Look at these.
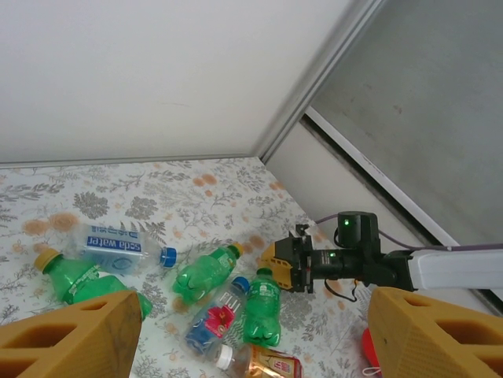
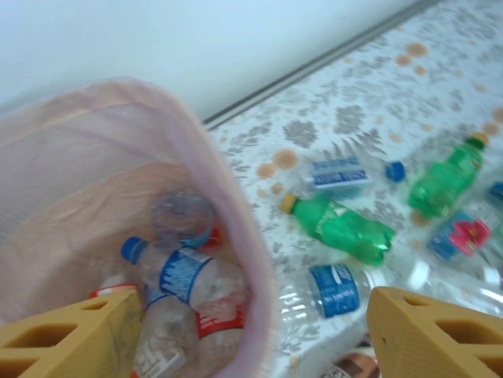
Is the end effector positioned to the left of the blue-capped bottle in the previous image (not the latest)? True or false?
false
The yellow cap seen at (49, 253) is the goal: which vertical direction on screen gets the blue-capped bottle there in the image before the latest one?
up
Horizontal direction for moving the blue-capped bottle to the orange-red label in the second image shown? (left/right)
left
